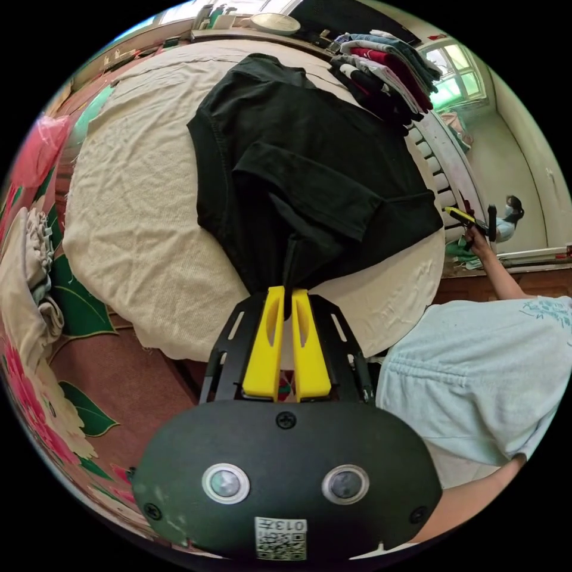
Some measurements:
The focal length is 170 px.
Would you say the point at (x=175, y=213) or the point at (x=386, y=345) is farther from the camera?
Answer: point at (x=386, y=345)
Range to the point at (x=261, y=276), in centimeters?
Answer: 16
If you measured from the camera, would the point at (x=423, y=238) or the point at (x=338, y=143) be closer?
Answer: point at (x=338, y=143)
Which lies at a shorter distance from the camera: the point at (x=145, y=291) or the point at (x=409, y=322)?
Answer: point at (x=145, y=291)
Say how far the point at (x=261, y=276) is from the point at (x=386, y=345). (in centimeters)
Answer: 25
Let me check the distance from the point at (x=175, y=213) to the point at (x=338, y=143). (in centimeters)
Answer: 28
